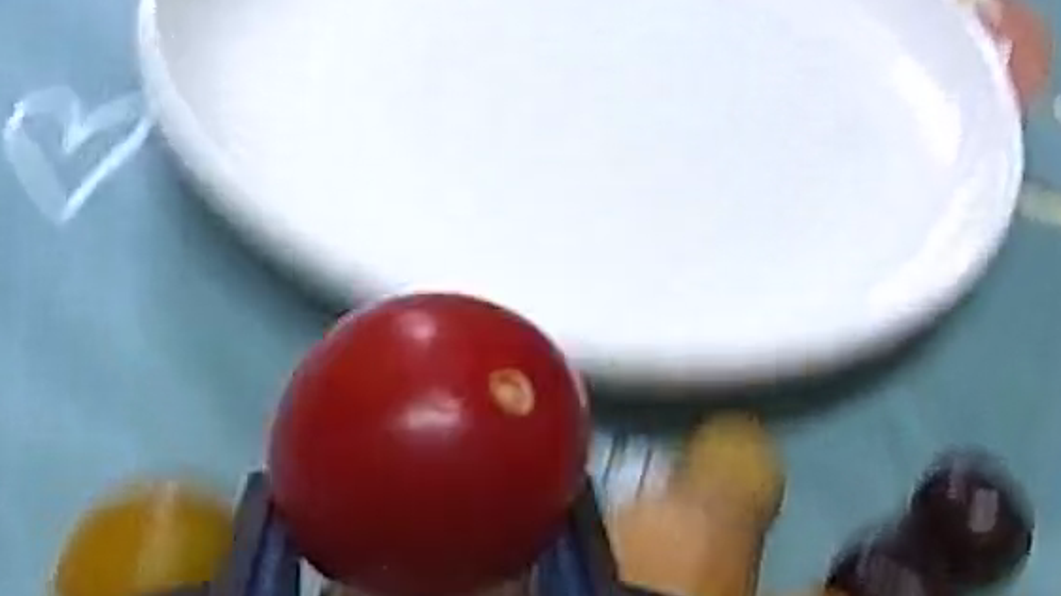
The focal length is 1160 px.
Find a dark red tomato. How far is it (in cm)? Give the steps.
Location: (429, 438)
Edges: (269, 448), (586, 448)
Apparent span = 586 − 269 = 317 px
Real span ≈ 2.9 cm
Depth = focal length × real span ÷ apparent span = 1160 × 2.9 ÷ 317 = 10.6 cm
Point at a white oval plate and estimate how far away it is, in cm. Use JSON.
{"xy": [627, 80], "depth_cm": 34.6}
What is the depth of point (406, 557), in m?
0.10
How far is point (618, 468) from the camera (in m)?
0.26
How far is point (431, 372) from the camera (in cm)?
10.2
